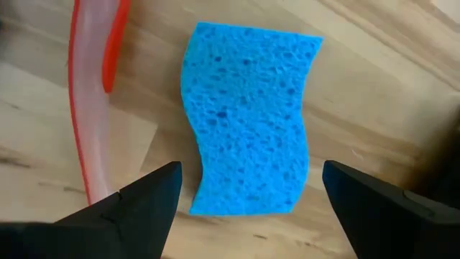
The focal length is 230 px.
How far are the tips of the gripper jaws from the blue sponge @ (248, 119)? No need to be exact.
Roughly 3 centimeters.
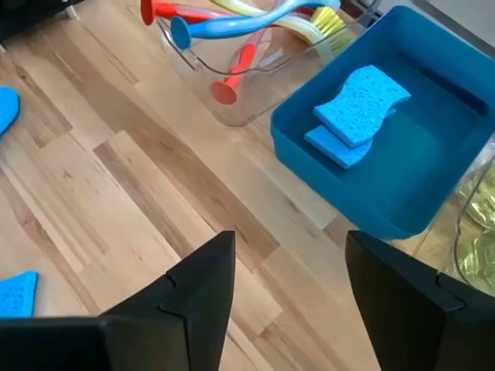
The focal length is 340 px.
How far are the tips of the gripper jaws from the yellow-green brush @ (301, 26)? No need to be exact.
Roughly 36 centimeters.
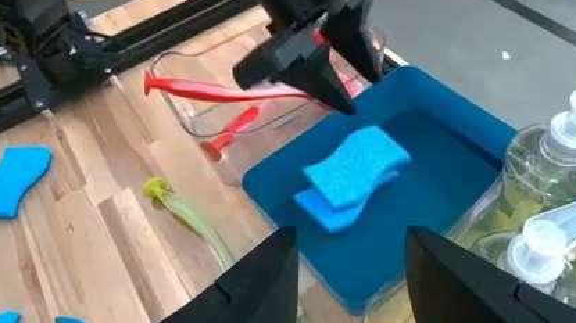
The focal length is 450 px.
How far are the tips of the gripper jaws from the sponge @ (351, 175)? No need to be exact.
Roughly 38 centimeters.
